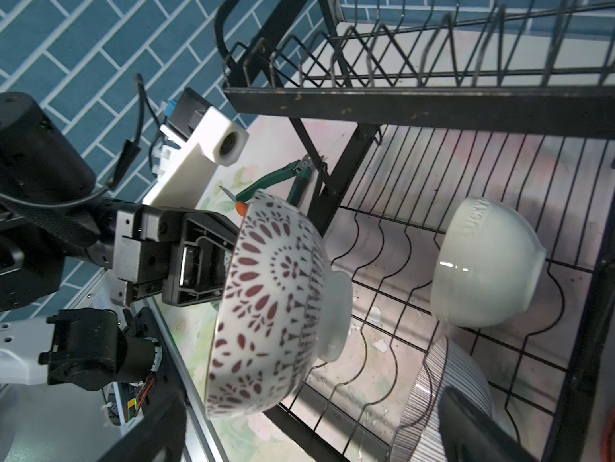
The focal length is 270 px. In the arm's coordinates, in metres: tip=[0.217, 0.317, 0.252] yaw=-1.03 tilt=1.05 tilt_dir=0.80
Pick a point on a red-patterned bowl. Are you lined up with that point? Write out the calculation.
Red-patterned bowl: pixel (284, 316)
Where the gripper would land if lowered straight down: (398, 412)
Error right in the picture ≈ -0.007 m
Error up in the picture ≈ 0.029 m
Picture right, in the arm's axes = (cos(yaw), sin(yaw)) = (cos(-1.03), sin(-1.03)) = (0.515, -0.857)
Picture up, in the arm's axes = (-sin(yaw), cos(yaw)) = (0.857, 0.515)
Move = error right × picture right + error up × picture up = -0.007 × (0.515, -0.857) + 0.029 × (0.857, 0.515) = (0.021, 0.021) m
Target = tip + move = (0.217, 0.317) + (0.021, 0.021) = (0.238, 0.338) m
Length of the move = √(0.021² + 0.021²) = 0.030 m
Lined up (within 0.02 m)? 0.030 ≥ 0.02, so no
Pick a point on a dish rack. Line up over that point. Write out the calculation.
Dish rack: pixel (520, 104)
Where the gripper would land if lowered straight down: (398, 412)
Error right in the picture ≈ 0.092 m
Error up in the picture ≈ 0.088 m
Picture right, in the arm's axes = (cos(yaw), sin(yaw)) = (cos(-1.03), sin(-1.03)) = (0.515, -0.857)
Picture up, in the arm's axes = (-sin(yaw), cos(yaw)) = (0.857, 0.515)
Move = error right × picture right + error up × picture up = 0.092 × (0.515, -0.857) + 0.088 × (0.857, 0.515) = (0.123, -0.034) m
Target = tip + move = (0.217, 0.317) + (0.123, -0.034) = (0.340, 0.283) m
Length of the move = √(0.123² + (-0.034)²) = 0.128 m
Lined up before moving (within 0.02 m)? 0.128 ≥ 0.02, so no
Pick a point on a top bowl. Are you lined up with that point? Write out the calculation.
Top bowl: pixel (493, 252)
Where the gripper would land if lowered straight down: (398, 412)
Error right in the picture ≈ 0.101 m
Error up in the picture ≈ 0.096 m
Picture right, in the arm's axes = (cos(yaw), sin(yaw)) = (cos(-1.03), sin(-1.03)) = (0.515, -0.857)
Picture up, in the arm's axes = (-sin(yaw), cos(yaw)) = (0.857, 0.515)
Move = error right × picture right + error up × picture up = 0.101 × (0.515, -0.857) + 0.096 × (0.857, 0.515) = (0.134, -0.037) m
Target = tip + move = (0.217, 0.317) + (0.134, -0.037) = (0.351, 0.280) m
Length of the move = √(0.134² + (-0.037)²) = 0.139 m
Lined up (within 0.02 m)? 0.139 ≥ 0.02, so no
